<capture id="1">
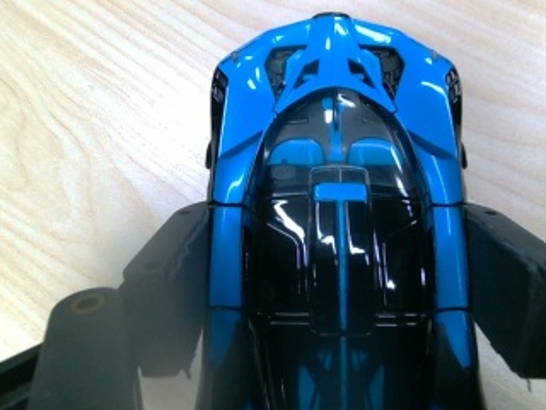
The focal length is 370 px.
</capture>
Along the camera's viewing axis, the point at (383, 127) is 3 inches out.
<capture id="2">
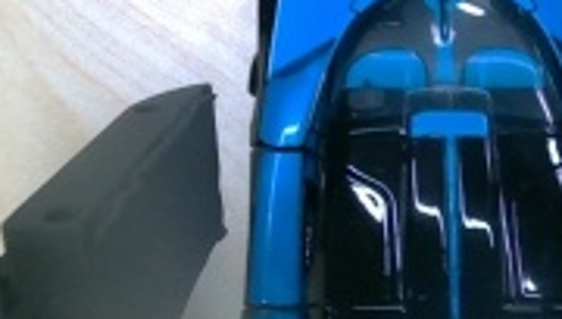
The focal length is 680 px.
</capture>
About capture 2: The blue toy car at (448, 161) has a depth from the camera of 3 inches.
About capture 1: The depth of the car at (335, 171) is 3 inches.
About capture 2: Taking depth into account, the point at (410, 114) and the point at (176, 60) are 3 inches apart.
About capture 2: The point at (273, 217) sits 4 inches from the camera.
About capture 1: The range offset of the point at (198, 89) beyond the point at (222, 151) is 3 inches.
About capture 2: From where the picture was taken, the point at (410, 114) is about 3 inches away.
